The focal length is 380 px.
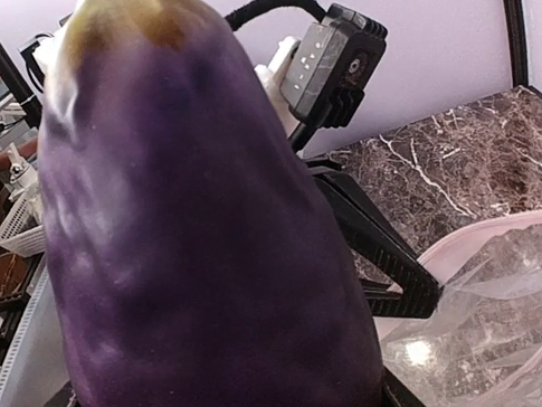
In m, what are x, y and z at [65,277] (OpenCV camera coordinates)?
(-0.034, 0.013, 0.056)

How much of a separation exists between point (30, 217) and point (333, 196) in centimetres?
103.0

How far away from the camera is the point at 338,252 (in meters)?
0.069

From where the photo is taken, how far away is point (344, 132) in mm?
776

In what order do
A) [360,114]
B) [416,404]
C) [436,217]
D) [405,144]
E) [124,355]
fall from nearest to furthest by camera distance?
[124,355] < [416,404] < [436,217] < [405,144] < [360,114]

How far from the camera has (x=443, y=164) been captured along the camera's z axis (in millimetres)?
611

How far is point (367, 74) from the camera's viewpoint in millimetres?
168

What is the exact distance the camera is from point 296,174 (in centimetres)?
6.7

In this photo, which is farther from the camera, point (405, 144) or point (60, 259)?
point (405, 144)

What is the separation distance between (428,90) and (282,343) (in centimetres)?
80.9

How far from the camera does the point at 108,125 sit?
5.2 cm

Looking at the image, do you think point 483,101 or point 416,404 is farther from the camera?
point 483,101

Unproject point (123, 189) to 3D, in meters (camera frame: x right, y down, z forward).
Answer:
(-0.021, -0.002, 0.052)

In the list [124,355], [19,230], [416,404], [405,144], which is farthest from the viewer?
[19,230]

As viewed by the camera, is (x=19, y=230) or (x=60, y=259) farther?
(x=19, y=230)

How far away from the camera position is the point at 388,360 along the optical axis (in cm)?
41.3

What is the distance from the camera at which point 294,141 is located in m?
0.180

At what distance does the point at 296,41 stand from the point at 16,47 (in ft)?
2.457

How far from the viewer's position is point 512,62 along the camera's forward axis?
2.282 ft

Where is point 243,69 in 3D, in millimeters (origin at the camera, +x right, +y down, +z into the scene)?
(-5, -23, 64)

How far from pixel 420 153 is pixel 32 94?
0.793 meters

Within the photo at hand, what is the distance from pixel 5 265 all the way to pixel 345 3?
1.492 meters

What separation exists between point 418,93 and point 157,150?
0.804m
